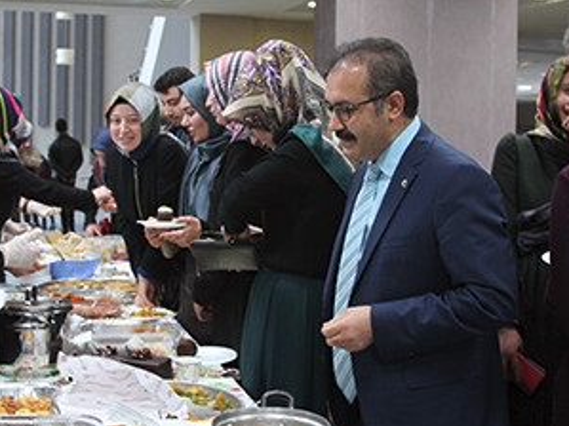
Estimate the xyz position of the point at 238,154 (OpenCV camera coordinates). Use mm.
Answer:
(-163, -205, 2994)

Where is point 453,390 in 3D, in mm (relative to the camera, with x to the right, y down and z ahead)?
(382, 404, 1952)

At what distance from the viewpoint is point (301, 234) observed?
2.53 metres

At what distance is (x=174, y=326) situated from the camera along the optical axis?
9.56 feet

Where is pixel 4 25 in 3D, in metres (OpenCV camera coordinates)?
(-5.23, -3.50, 15.56)

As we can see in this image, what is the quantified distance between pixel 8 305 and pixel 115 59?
14104 millimetres

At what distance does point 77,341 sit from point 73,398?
665 mm

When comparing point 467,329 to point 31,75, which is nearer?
point 467,329

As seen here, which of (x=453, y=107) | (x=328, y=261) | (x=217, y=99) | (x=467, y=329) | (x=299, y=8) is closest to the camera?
(x=467, y=329)

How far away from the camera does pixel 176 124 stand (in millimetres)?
4553

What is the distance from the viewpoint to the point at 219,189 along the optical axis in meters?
3.14

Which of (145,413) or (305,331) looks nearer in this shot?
(145,413)

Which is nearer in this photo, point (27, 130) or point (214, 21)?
point (27, 130)

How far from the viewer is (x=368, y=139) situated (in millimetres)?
2045

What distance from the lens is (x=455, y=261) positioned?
6.22 feet

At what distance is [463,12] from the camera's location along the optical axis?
5996 mm

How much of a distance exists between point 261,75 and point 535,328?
45.0 inches

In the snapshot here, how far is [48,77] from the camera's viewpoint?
15701 mm

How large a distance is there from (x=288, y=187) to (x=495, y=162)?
0.70 meters

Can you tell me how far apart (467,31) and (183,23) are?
255 inches

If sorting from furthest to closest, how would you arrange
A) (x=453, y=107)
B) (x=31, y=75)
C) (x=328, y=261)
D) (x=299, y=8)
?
(x=31, y=75) > (x=299, y=8) > (x=453, y=107) > (x=328, y=261)

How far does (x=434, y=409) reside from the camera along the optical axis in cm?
192

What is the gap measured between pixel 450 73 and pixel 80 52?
11.1m
